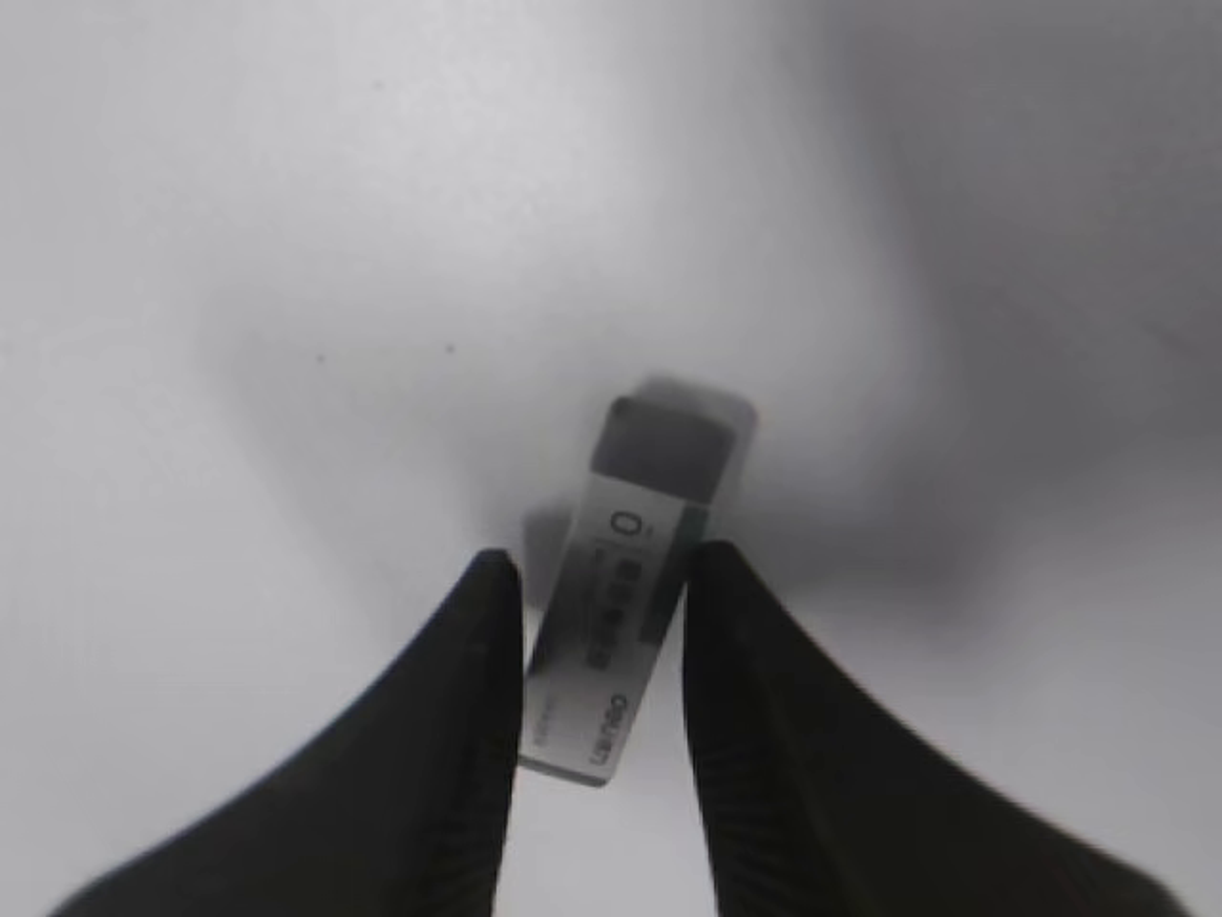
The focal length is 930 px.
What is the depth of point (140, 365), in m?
0.122
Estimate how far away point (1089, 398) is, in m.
0.114
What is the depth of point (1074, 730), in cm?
13.3
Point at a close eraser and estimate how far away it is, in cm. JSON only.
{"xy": [625, 595], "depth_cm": 11.5}
